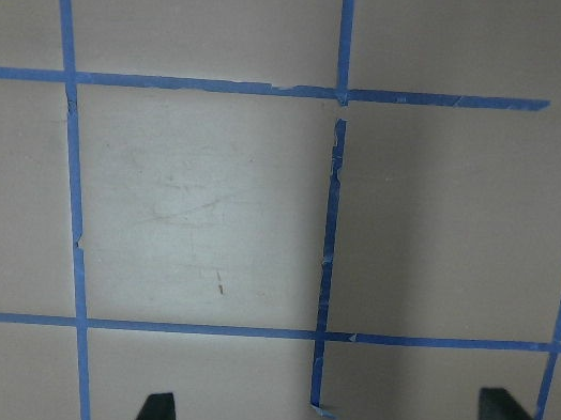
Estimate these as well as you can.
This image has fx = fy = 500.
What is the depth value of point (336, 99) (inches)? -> 17.5
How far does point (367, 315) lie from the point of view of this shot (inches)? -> 19.5
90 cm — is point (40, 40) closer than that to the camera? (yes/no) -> yes
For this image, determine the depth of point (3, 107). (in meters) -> 0.446
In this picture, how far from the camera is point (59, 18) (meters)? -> 0.428
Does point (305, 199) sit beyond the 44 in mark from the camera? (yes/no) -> no
